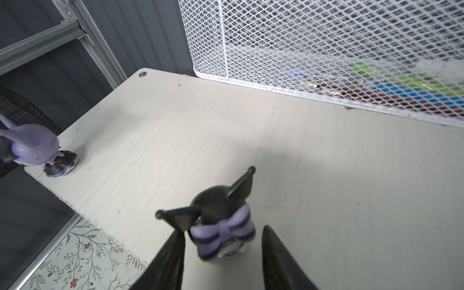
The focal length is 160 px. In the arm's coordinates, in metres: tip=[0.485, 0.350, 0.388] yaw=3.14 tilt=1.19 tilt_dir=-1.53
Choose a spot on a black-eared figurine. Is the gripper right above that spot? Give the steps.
Black-eared figurine: pixel (215, 206)
Spot straight below the gripper: (221, 234)
Offset right in the image ≈ -0.001 m
Offset up in the image ≈ 0.007 m
Image right, in the arm's axes = (cos(yaw), sin(yaw)) = (cos(3.14), sin(3.14)) = (-1.000, 0.002)
Image up, in the arm's axes = (-sin(yaw), cos(yaw)) = (-0.002, -1.000)
Move = offset right * image right + offset up * image up = -0.001 * (-1.000, 0.002) + 0.007 * (-0.002, -1.000) = (0.001, -0.007) m
Target = tip + move = (0.485, 0.350) + (0.001, -0.007) = (0.486, 0.343) m
Distance to move = sqrt(0.001^2 + (-0.007)^2) = 0.007 m
Lined up (within 0.02 m)? 0.007 < 0.02, so yes
